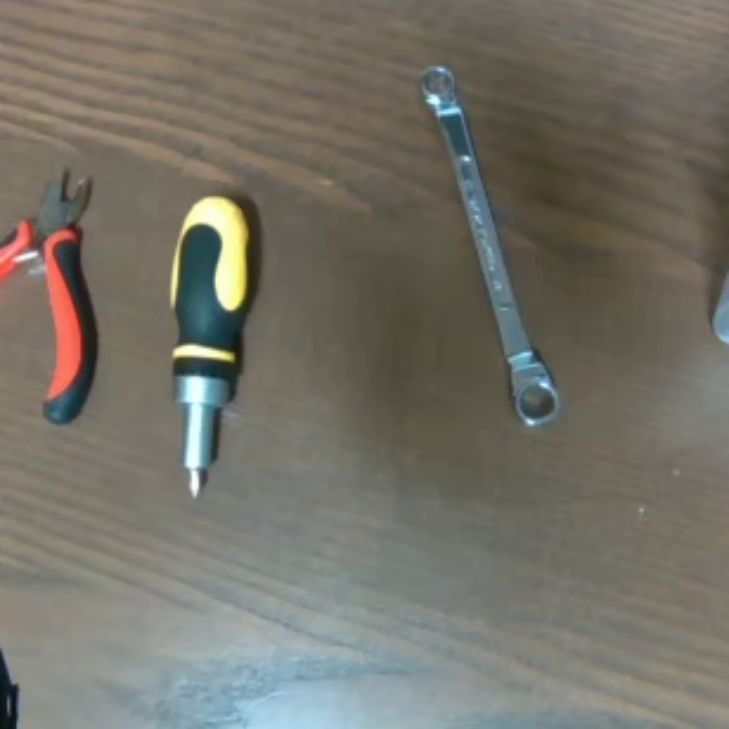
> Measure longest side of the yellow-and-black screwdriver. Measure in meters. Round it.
0.11 meters
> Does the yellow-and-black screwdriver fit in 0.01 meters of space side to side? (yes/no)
no
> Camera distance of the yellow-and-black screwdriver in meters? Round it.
0.30 meters
